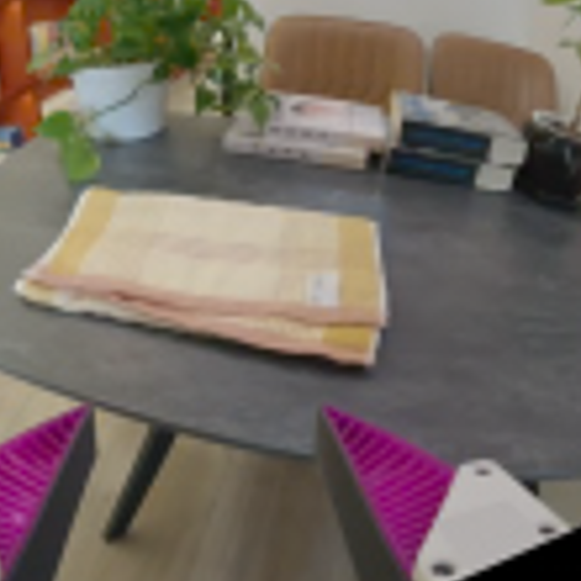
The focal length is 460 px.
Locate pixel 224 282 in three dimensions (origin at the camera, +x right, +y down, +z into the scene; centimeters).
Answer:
(-5.9, -0.7, 41.7)

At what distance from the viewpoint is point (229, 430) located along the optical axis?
31.8 centimetres

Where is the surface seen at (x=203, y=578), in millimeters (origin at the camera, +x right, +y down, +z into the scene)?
(-143, 603, 807)

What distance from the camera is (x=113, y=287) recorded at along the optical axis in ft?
1.280

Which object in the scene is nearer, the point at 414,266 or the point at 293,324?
the point at 293,324

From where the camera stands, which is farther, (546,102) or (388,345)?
(546,102)

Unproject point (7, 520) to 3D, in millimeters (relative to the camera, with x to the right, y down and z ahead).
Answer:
(-60, 55, 81)

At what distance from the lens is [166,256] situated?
436 millimetres

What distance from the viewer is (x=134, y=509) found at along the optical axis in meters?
0.780

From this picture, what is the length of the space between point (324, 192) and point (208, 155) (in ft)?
0.621

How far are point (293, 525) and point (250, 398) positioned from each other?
0.734m

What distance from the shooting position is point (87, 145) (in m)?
0.556

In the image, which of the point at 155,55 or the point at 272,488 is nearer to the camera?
the point at 155,55

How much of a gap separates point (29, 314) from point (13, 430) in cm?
89.4

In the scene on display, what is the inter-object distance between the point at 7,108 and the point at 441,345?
2.189m

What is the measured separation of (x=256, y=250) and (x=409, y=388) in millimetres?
201

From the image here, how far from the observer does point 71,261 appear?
0.411 m

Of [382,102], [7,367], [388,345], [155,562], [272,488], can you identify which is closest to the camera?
[7,367]

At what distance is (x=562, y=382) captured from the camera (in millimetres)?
368

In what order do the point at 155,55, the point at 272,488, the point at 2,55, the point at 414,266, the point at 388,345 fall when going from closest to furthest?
the point at 388,345, the point at 414,266, the point at 155,55, the point at 272,488, the point at 2,55

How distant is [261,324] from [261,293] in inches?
1.50

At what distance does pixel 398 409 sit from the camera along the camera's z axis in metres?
0.344

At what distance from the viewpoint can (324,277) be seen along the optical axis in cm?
43.4
